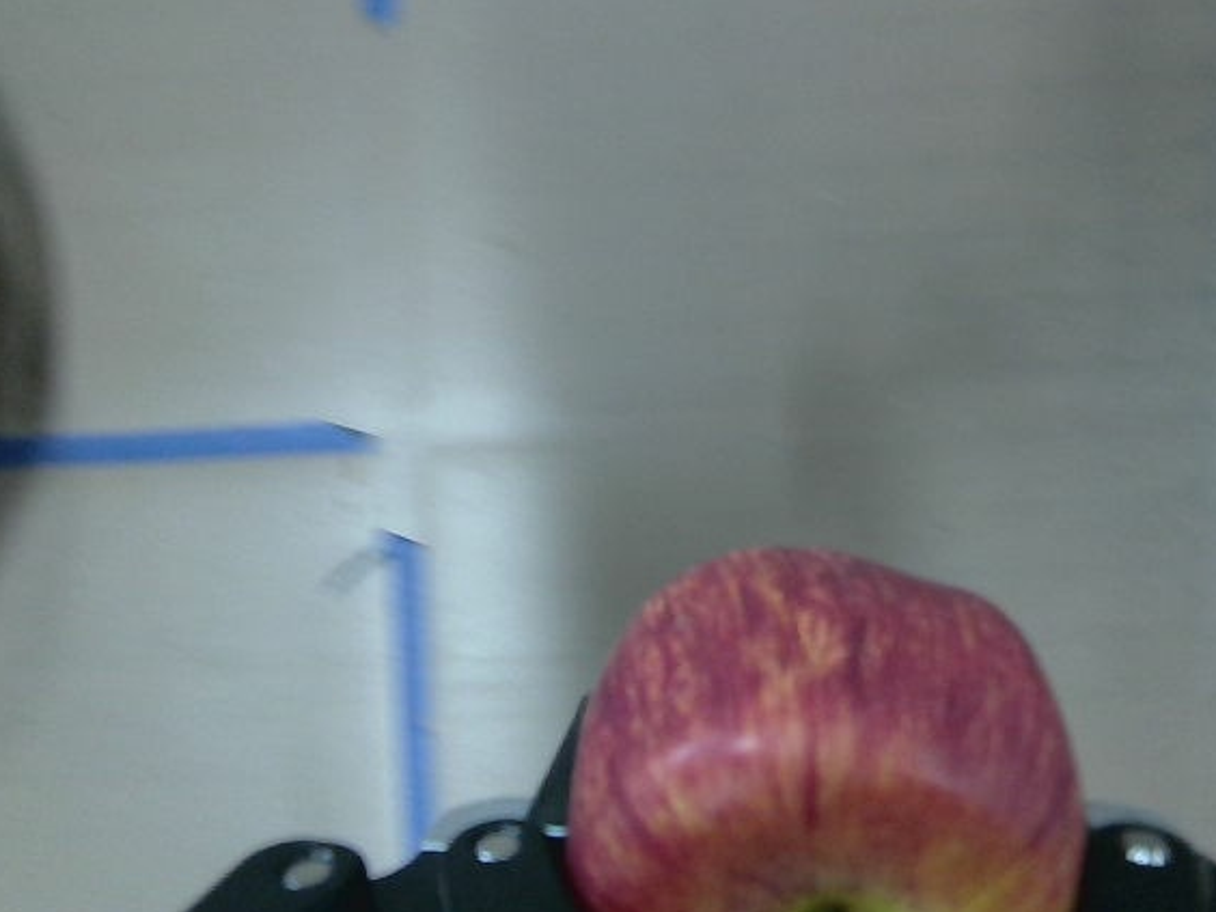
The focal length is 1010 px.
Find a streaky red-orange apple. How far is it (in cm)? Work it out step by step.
Location: (822, 749)
Opposite edges: (578, 744), (1068, 744)
Span in pixels = 1068 - 578 = 490 px
Actual span: about 5.7 cm
Depth = focal length * actual span / span in pixels = 1010 * 5.7 / 490 = 11.7 cm
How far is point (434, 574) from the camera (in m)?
0.295
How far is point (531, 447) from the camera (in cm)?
28.7
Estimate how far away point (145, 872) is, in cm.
31.6
